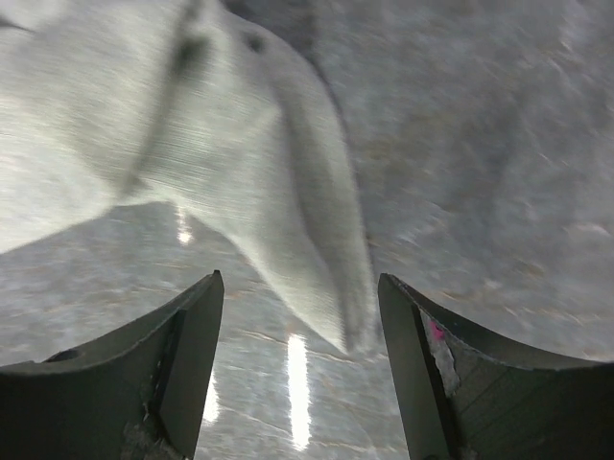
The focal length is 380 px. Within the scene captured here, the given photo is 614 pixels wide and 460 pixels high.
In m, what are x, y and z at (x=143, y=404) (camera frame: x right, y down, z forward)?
(-0.033, 0.036, 0.077)

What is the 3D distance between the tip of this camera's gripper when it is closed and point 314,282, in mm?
38

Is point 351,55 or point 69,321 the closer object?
point 351,55

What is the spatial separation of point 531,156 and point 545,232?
0.032 meters

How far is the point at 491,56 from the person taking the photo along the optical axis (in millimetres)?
135

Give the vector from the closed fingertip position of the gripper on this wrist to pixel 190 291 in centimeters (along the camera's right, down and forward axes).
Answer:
(-3.6, -0.1, -2.5)

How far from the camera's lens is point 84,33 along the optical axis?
12.9 centimetres

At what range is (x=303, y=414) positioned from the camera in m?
0.233

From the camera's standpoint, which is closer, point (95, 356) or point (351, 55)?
point (95, 356)

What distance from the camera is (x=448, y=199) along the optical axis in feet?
0.520

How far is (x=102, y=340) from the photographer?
0.281 ft

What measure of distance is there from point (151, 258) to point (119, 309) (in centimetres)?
5.5

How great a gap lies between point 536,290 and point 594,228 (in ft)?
0.111

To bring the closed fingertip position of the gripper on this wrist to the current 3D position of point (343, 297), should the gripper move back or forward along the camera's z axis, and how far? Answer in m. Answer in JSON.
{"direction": "forward", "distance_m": 0.041}

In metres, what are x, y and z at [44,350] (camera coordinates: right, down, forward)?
(-0.210, 0.096, 0.299)

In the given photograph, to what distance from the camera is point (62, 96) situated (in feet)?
0.431

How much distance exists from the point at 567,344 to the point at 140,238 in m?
0.226

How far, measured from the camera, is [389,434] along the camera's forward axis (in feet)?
0.713

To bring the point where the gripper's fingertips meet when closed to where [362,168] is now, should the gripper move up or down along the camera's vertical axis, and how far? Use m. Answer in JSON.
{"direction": "up", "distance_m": 0.048}

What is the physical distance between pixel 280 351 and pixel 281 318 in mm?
24

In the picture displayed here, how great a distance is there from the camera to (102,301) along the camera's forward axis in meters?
0.254

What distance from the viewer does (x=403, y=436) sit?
215mm

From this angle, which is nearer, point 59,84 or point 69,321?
point 59,84

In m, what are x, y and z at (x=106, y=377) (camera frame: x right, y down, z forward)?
(-0.034, 0.025, 0.062)

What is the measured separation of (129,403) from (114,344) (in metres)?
0.016

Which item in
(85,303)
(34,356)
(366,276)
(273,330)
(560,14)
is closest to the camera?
(560,14)

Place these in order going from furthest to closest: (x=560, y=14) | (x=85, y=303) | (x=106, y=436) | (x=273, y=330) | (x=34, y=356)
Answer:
(x=34, y=356)
(x=85, y=303)
(x=273, y=330)
(x=560, y=14)
(x=106, y=436)
